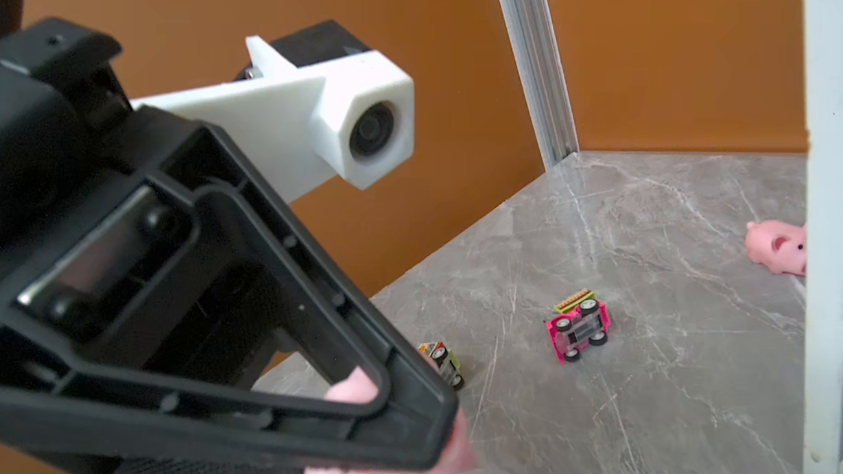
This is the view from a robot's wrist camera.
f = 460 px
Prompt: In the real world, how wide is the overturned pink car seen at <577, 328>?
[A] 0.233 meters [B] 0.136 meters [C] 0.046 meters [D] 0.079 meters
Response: C

